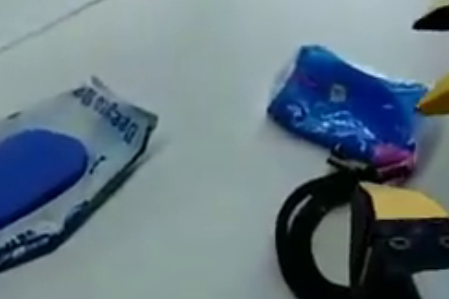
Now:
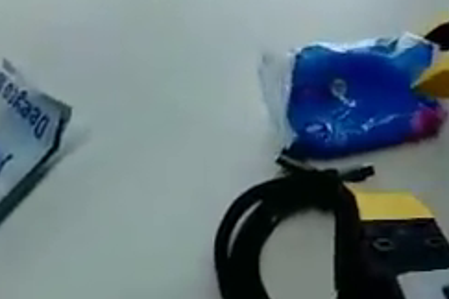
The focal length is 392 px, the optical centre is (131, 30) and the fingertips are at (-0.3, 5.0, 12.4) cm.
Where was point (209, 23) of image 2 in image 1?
[269, 43]
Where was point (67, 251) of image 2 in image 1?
[152, 237]
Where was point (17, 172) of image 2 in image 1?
[109, 171]
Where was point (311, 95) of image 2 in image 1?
[356, 105]
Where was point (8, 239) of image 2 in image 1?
[99, 229]
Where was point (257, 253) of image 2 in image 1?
[310, 241]
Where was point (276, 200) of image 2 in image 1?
[323, 194]
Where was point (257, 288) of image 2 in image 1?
[314, 270]
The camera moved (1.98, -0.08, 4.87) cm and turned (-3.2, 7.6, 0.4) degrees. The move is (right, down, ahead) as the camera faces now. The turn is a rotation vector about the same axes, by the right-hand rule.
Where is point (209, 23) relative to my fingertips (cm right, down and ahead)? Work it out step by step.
Same point in image 1: (269, 43)
Lens distortion: small
Without the rotation = (269, 43) rotated by (3.2, -7.6, -0.4) degrees = (213, 20)
Parallax in x = 213 - 209 = 4 px, too small to triangulate
Depth ~ 35.6 cm
Right of the camera = (x - centre x) * depth / focal length = (209 - 131) * 35.6 / 392 = 7.1 cm
Down from the camera = (y - centre y) * depth / focal length = (23 - 30) * 35.6 / 392 = -0.6 cm
From the fingertips = (right, down, depth) - fingertips = (7.1, -0.6, 35.6) - (-0.3, 5.0, 12.4) = (7.4, -5.6, 23.2) cm
Between the fingers? no
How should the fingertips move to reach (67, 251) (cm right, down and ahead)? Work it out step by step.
Same point in image 1: (152, 237)
Lens distortion: too large to triangulate
Depth ~ 19.5 cm
Right of the camera ~ -3.6 cm
Down from the camera ~ 12.6 cm
From the fingertips = (right, down, depth) - fingertips = (-3.6, 12.6, 19.5) - (-0.3, 5.0, 12.4) = (-3.3, 7.6, 7.1) cm
Between the fingers? no
